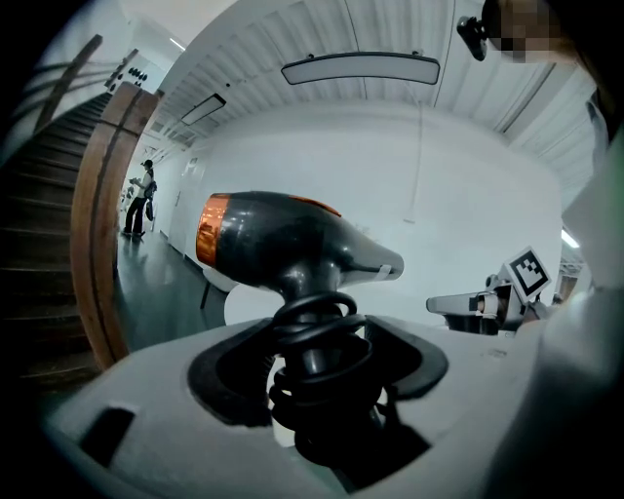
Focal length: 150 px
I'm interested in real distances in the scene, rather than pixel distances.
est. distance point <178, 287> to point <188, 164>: 2.64 m.
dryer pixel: <284, 243>
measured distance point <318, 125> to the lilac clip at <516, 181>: Not in frame.
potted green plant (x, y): Can't see any potted green plant.
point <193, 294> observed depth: 1.33 m.
